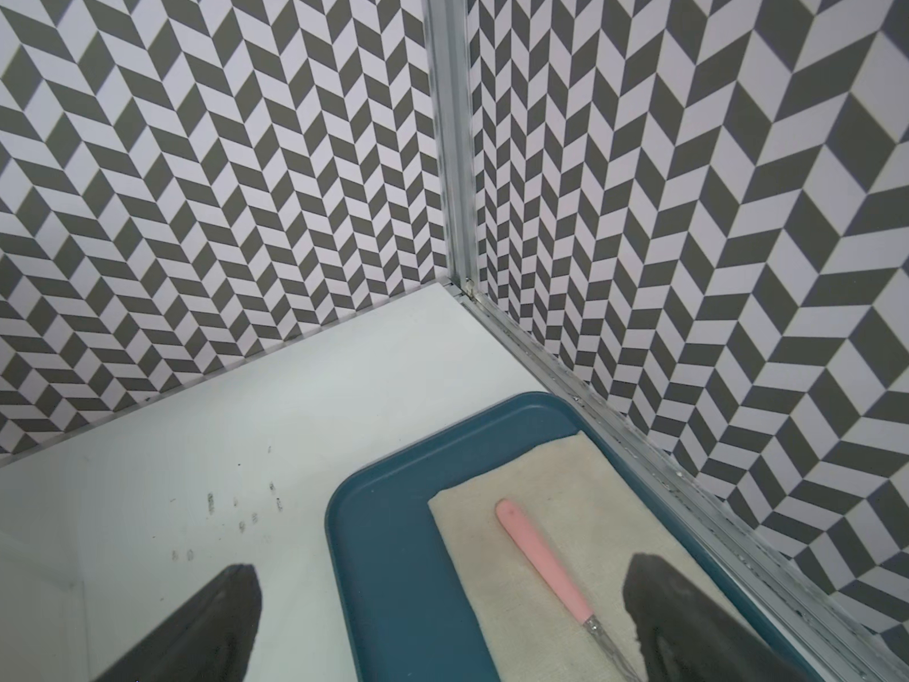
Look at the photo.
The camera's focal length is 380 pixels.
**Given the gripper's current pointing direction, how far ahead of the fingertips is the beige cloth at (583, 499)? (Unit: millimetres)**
I'd say 157 mm.

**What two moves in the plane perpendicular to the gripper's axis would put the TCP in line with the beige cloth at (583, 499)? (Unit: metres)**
It's 0.123 m to the right and 0.138 m down.

